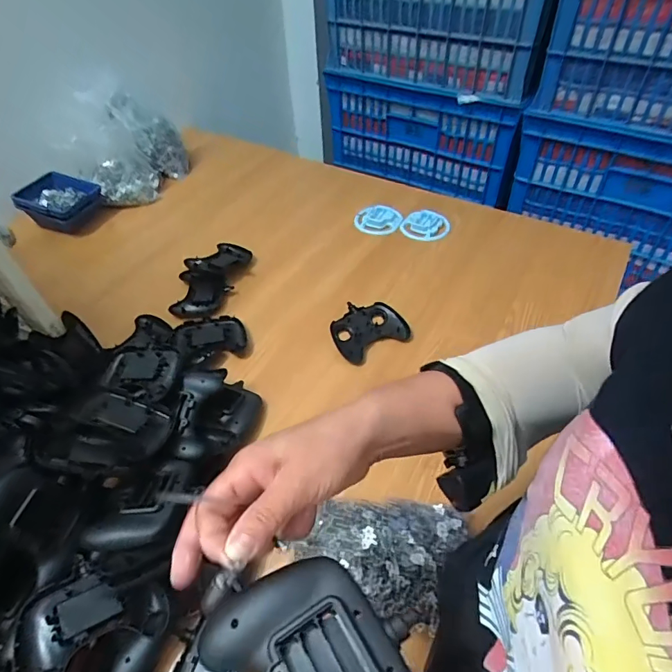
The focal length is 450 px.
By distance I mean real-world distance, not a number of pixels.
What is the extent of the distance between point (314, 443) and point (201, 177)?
96.2 cm

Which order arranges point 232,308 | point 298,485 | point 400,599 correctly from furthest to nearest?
point 232,308 > point 400,599 > point 298,485

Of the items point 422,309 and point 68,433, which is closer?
point 68,433

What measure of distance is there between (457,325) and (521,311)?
14.0 cm

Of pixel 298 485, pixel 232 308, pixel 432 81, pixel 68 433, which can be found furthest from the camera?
pixel 432 81

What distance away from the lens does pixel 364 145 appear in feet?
4.47

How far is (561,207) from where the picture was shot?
1.17 m

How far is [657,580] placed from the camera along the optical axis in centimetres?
15.6

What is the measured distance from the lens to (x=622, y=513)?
0.17 metres

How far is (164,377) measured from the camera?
614 mm

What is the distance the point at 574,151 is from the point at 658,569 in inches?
45.82

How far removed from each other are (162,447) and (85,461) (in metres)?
0.08

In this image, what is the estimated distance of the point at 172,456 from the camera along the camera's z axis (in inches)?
21.86

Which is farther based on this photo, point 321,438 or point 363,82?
point 363,82

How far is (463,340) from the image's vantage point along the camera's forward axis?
770 millimetres

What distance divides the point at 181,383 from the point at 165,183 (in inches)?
26.99

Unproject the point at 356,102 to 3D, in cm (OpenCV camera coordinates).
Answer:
(5.7, -65.1, 124.6)

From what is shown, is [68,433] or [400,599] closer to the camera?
[400,599]

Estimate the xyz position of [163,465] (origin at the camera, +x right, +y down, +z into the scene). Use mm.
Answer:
(-202, 152, 525)

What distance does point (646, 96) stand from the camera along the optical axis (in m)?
0.94

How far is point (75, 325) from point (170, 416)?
0.26m

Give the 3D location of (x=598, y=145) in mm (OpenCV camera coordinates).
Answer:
(596, -434, 1018)

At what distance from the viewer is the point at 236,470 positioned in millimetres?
278
